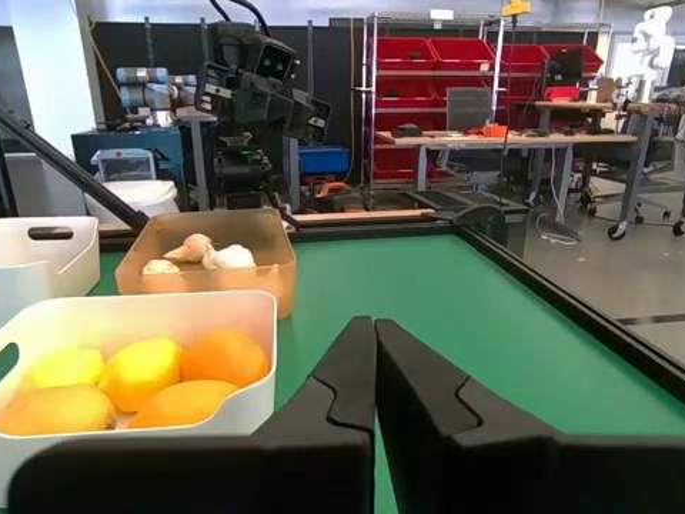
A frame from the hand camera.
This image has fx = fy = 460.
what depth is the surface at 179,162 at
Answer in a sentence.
The camera sees the surface at 179,162 at a depth of 2.74 m.
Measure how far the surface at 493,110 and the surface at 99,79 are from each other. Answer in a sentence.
The surface at 99,79 lies at a distance from the surface at 493,110 of about 3.09 m.
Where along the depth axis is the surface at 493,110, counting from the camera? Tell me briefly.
The surface at 493,110 sits 3.41 m from the camera.
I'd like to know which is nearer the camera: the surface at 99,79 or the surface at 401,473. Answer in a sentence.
Between the surface at 99,79 and the surface at 401,473, the one closer to the camera is the surface at 401,473.
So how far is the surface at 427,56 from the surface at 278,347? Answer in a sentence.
The surface at 278,347 lies at a distance from the surface at 427,56 of about 3.65 m.
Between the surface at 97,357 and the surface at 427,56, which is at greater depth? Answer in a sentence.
Of the surface at 97,357 and the surface at 427,56, the more remote from the camera is the surface at 427,56.
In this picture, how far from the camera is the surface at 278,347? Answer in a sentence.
The distance from the camera to the surface at 278,347 is 0.45 m.
